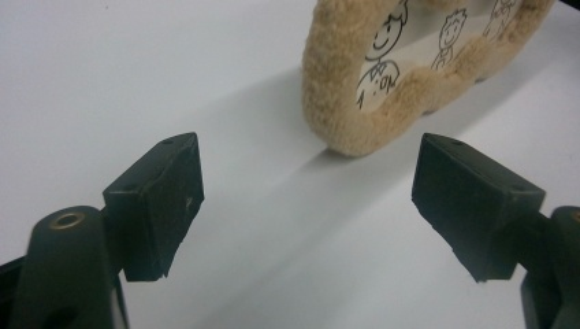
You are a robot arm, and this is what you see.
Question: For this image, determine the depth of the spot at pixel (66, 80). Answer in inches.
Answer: 8.8 in

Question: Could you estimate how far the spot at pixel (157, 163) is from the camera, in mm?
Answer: 83 mm

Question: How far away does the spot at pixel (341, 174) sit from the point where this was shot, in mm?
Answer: 212 mm

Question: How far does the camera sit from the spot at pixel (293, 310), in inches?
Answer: 6.2 in

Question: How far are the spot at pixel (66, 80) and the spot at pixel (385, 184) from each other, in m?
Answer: 0.250 m

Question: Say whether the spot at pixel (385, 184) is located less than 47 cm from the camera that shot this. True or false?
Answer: True

